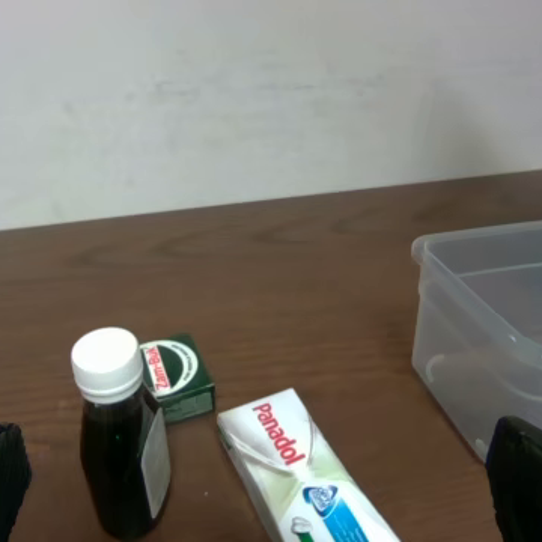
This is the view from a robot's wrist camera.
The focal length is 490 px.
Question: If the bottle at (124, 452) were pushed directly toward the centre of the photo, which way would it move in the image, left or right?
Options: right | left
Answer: right

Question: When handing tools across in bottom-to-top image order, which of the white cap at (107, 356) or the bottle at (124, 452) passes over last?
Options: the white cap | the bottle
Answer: the white cap

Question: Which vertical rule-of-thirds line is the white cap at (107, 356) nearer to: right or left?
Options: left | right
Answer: left

